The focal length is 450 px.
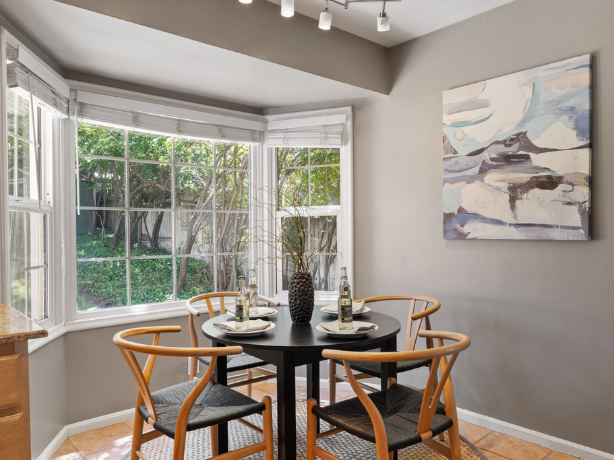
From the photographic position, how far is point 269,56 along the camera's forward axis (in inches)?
105

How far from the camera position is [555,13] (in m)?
2.45

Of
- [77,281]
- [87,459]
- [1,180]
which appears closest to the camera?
[1,180]

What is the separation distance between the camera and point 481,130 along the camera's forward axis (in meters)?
2.73

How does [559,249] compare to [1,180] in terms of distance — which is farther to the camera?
[559,249]

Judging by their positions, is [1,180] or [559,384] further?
[559,384]

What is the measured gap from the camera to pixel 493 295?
272cm

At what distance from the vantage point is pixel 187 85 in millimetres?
3109

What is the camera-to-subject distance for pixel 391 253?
325cm

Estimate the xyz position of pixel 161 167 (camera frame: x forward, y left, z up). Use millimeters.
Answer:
(3299, 1061, 457)

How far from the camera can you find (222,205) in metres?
3.63

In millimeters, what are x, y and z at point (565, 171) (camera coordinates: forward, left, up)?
(2380, -1364, 309)

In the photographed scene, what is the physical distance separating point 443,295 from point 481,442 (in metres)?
0.88

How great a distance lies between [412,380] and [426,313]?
2.91 ft

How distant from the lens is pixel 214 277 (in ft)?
11.7

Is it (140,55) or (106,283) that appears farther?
(106,283)

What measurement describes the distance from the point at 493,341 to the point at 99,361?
2.42 meters

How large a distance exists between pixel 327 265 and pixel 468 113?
1522mm

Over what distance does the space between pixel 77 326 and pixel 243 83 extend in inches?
74.0

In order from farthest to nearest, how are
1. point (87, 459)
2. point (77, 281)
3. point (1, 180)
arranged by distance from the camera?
point (77, 281) > point (87, 459) > point (1, 180)

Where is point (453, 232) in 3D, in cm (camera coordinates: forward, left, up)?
(287, -93, -2)

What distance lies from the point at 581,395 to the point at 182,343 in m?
2.46

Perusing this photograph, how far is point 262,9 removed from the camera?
104 inches
